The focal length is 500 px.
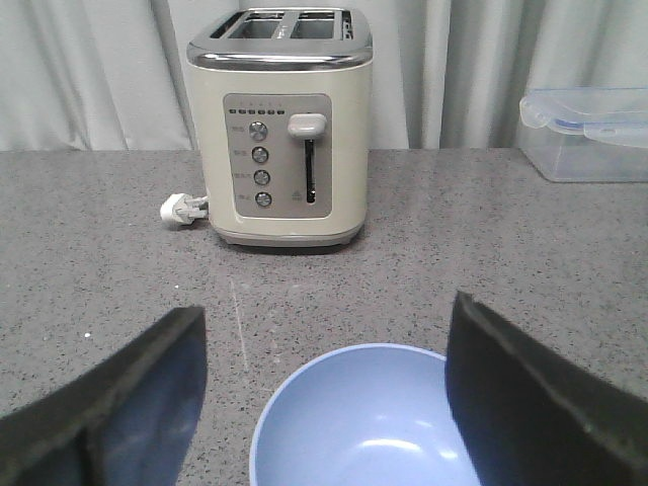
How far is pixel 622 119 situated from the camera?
0.538 metres

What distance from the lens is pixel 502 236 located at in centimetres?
48.5

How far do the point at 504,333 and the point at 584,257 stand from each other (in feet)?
1.361

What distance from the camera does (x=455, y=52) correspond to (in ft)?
2.097

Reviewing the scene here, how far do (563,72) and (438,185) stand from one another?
0.789 ft

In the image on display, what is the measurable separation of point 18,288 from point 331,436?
0.309 m

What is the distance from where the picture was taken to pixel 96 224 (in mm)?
514

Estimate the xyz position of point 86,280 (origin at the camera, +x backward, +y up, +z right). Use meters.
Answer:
(-0.433, -0.052, -0.206)

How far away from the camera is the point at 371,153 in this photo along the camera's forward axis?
65.8cm

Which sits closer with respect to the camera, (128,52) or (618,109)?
(618,109)

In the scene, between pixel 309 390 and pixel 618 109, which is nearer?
pixel 309 390

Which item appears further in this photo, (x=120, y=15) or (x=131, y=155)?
(x=131, y=155)

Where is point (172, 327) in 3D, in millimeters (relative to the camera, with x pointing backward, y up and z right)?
(-96, -21, -29)

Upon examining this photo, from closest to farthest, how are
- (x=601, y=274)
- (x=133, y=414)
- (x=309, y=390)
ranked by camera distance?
(x=133, y=414) < (x=309, y=390) < (x=601, y=274)

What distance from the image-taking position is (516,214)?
1.705 feet

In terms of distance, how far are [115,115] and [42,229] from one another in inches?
8.43

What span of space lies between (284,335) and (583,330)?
0.225 meters

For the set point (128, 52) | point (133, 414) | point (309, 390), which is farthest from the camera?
point (128, 52)

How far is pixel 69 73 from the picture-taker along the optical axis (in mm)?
634

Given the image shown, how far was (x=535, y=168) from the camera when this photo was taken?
60.9cm

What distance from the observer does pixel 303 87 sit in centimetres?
37.2

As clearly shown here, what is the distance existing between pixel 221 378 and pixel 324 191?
170 mm

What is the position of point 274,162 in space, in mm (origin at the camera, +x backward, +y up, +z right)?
(-405, 47, -41)
